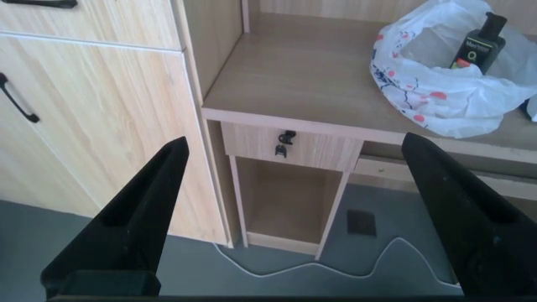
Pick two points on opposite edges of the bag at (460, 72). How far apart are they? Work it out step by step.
Real span ≈ 27.2 cm
Endpoints: (398, 20), (508, 111)
Span in the image = √((508 − 398)² + (111 − 20)²) = 143 px
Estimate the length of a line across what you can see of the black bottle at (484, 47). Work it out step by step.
Real span ≈ 6.8 cm
Endpoints: (467, 35), (496, 56)
Span in the image = √((496 − 467)² + (56 − 35)²) = 36 px
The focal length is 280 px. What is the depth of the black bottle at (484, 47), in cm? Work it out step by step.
Depth = focal length × real span ÷ span in the image = 280 × 6.8 ÷ 36 = 52.9 cm
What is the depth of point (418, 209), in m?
1.160
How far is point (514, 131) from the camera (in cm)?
51.1
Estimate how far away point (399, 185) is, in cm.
119.9
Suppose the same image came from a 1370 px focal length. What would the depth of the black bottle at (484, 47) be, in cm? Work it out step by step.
Depth = focal length × real span ÷ span in the image = 1370 × 6.8 ÷ 36 = 258.8 cm
